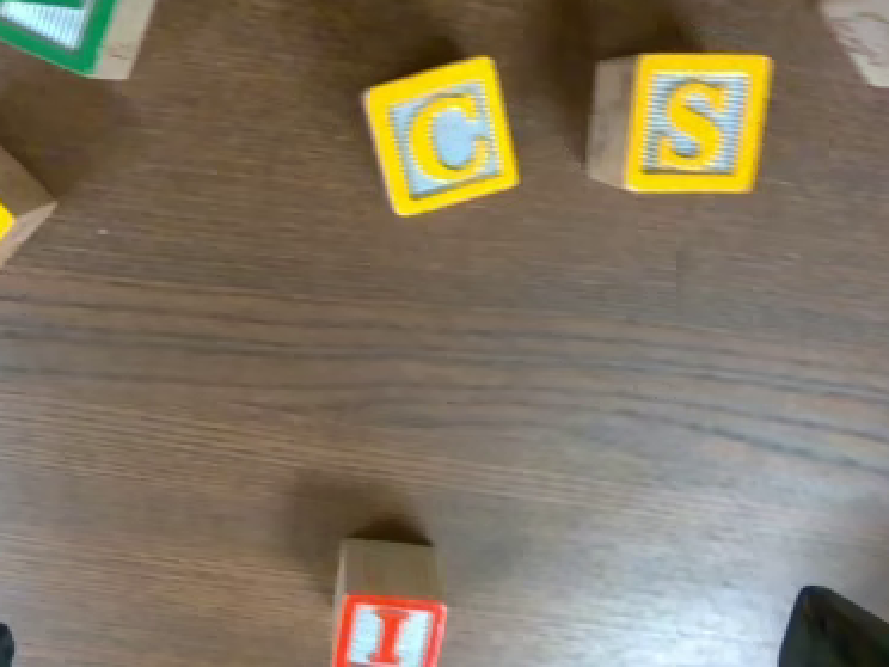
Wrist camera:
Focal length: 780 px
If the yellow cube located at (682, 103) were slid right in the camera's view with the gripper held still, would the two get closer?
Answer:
no
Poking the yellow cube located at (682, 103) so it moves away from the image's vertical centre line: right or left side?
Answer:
left
